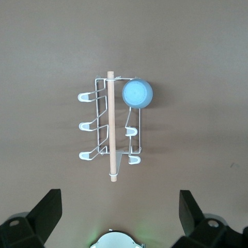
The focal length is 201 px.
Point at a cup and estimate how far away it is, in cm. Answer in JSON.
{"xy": [137, 93], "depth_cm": 43.9}
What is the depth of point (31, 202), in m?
0.69
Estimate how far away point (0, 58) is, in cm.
58.5
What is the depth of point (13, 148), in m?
0.65
